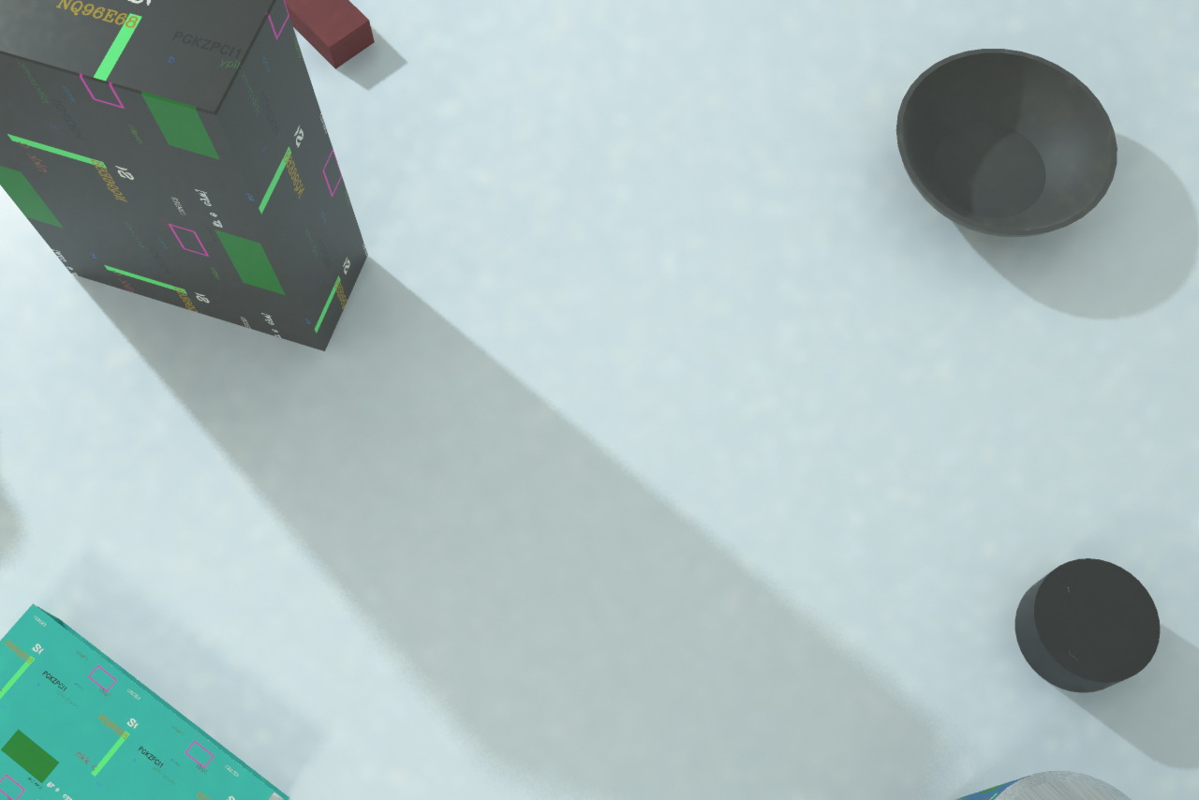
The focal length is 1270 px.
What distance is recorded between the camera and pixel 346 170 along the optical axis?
2.296ft

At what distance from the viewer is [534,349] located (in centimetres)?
66.0

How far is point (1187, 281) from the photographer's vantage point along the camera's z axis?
0.68m

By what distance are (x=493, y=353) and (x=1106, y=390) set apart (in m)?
0.32

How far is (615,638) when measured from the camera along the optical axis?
0.60 meters

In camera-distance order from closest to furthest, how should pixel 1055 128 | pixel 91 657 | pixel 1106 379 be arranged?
pixel 91 657 → pixel 1106 379 → pixel 1055 128

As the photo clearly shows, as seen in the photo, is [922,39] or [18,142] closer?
[18,142]

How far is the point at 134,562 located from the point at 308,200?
0.648 feet

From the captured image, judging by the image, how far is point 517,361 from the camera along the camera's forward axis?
65.7 centimetres

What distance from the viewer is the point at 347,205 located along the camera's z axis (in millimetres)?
625

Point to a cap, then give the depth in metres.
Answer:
[1087,626], 0.579 metres

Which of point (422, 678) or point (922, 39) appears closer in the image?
point (422, 678)

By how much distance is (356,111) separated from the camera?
0.71m

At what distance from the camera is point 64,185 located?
56.7 cm

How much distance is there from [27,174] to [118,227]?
0.04 metres

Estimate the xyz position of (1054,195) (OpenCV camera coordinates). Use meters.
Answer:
(0.247, -0.111, 0.689)

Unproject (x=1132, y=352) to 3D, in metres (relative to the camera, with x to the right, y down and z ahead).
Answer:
(0.279, -0.025, 0.662)

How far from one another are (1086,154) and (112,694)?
0.56 m
